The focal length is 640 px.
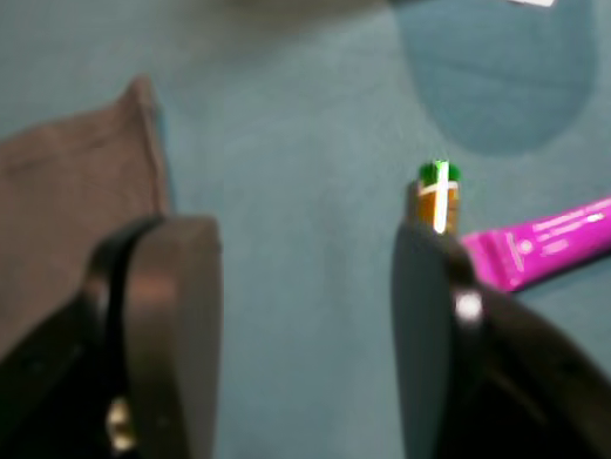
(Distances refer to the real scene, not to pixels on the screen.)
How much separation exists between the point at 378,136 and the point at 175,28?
0.338ft

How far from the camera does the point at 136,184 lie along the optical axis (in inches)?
10.57

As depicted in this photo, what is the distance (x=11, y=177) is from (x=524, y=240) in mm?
217

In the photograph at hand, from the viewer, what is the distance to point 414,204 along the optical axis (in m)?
0.237

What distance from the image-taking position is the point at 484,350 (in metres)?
0.083

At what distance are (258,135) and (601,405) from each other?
20.6 cm

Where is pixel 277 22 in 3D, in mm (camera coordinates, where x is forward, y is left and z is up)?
(275, 12, 84)

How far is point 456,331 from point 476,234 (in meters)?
0.150

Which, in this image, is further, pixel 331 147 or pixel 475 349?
pixel 331 147

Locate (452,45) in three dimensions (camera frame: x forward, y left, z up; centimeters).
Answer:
(25.6, -5.6, 7.0)

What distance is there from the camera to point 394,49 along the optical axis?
0.261 m

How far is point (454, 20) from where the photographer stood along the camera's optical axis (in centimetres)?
25.9

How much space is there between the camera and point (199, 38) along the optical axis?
0.922 ft

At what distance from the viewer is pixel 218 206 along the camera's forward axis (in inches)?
10.12

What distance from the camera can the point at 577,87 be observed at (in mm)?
241

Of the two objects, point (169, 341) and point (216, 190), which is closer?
point (169, 341)
